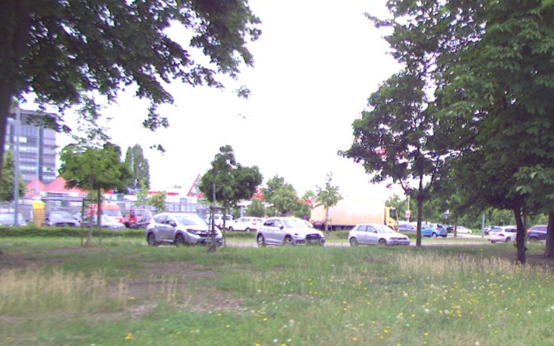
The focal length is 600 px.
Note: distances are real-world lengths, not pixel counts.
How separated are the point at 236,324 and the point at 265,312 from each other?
0.90m

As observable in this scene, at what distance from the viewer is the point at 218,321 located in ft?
25.5

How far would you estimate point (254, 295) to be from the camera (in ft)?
34.5

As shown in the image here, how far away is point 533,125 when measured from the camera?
14.9 metres

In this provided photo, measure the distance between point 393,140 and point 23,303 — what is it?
81.5ft

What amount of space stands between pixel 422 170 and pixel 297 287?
67.5 feet

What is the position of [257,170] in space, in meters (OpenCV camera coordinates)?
(-1.31, -0.12, 45.33)

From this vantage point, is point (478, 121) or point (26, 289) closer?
point (26, 289)

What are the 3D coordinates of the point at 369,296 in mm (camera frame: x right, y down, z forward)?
(1495, 1920, 9439)

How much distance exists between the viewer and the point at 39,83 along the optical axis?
2050cm

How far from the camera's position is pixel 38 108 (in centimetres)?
2068

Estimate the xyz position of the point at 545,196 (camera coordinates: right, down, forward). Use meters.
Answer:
(7.10, 0.56, 14.94)

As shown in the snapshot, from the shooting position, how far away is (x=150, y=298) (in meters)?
10.5

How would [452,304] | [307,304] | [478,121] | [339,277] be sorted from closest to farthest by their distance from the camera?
[452,304] < [307,304] < [339,277] < [478,121]

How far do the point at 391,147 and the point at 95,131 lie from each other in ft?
44.6

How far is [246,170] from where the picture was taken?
45.3 metres

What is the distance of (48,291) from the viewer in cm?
1038

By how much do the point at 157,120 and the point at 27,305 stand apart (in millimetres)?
12245

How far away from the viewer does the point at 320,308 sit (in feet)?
27.6

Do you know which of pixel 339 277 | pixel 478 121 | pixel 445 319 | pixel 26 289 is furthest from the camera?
pixel 478 121

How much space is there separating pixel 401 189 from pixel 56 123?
1660 centimetres

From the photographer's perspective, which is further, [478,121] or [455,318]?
[478,121]

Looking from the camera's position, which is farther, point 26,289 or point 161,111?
point 161,111
